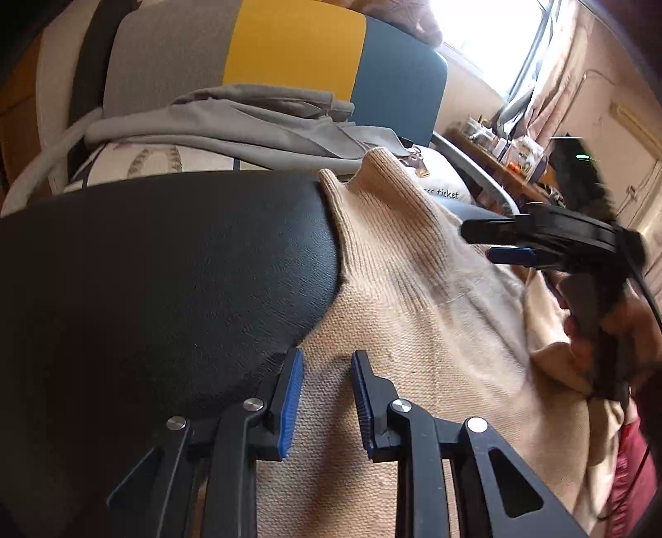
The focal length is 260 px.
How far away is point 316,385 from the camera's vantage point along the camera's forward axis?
118mm

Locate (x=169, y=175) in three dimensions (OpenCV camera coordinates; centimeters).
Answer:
(-15.8, -11.5, 20.4)

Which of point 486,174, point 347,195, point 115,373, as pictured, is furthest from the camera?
point 486,174

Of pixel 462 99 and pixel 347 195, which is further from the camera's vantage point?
pixel 462 99

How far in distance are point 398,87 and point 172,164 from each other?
718mm

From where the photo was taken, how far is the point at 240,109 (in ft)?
1.449

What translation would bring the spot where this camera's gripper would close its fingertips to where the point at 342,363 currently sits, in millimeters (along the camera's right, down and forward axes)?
(9, 3, -5)

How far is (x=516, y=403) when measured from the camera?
135mm

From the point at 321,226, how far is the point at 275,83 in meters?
0.601

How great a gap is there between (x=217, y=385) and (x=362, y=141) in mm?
606

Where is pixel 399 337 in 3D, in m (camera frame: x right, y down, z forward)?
(0.043, 0.029, 0.144)

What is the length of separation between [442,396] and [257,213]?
188mm

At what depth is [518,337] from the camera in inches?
7.02

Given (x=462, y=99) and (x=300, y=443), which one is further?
(x=462, y=99)

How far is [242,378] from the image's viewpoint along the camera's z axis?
0.391ft

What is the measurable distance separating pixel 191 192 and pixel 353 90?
672mm

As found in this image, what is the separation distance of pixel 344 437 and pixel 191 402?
76 mm

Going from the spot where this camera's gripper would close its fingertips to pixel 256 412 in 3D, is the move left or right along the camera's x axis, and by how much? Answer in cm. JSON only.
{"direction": "left", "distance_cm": 2.2}

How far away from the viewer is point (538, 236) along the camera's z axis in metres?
0.113

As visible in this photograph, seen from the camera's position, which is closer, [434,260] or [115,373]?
[115,373]

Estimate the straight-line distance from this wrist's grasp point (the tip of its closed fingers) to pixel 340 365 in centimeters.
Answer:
1.0

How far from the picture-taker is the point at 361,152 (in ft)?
1.683

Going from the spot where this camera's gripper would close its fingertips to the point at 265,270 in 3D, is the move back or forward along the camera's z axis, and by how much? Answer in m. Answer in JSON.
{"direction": "forward", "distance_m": 0.035}

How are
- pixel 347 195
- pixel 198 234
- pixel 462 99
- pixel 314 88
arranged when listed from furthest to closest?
pixel 462 99 > pixel 314 88 > pixel 347 195 > pixel 198 234

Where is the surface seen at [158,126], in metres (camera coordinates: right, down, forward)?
(-0.347, -0.338, 0.365)

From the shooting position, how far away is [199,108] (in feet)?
1.307

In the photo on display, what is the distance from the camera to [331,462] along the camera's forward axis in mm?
95
